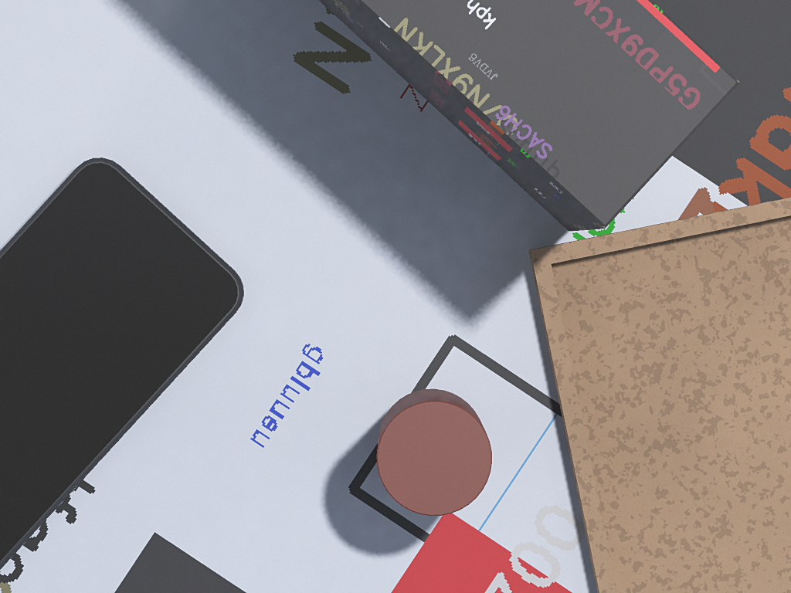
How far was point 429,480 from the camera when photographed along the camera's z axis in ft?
3.582

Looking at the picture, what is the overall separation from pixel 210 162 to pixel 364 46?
7.0 cm

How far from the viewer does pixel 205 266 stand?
3.844 ft

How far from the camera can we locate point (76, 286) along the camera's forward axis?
3.845 feet

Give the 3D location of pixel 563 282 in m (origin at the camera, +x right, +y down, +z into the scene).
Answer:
(0.060, -0.005, 1.177)

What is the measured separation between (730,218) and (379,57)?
13.9 cm

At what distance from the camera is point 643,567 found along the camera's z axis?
1.179 metres

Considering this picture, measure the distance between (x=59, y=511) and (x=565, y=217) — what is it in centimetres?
21.9

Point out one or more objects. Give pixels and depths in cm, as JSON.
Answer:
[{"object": "cylinder", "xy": [433, 452], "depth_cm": 109.2}]

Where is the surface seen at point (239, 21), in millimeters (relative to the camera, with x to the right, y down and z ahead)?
(-56, -99, 1179)

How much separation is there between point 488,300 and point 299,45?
0.114m

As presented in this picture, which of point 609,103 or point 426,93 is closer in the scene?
point 609,103

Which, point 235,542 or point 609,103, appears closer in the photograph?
point 609,103

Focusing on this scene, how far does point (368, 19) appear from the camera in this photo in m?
1.018

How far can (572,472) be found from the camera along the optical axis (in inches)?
46.50

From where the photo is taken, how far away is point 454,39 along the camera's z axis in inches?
38.36

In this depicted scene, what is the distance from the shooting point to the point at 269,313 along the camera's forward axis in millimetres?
1180
